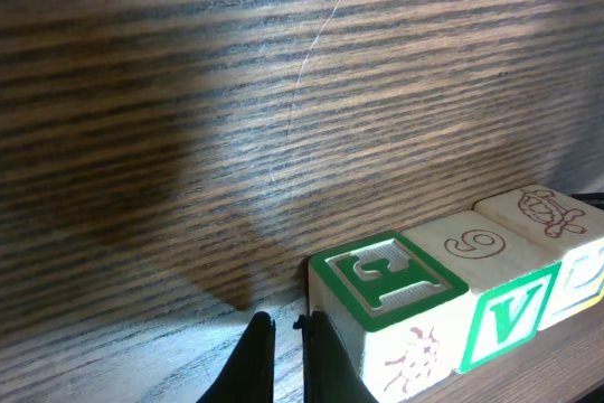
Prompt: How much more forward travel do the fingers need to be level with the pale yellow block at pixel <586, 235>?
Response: 0.7 inches more.

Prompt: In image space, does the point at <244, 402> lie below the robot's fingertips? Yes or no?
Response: Yes.

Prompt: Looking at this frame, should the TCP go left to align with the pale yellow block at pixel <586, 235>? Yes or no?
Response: No.

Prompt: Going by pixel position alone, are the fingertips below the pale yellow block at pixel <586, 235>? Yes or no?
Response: Yes.

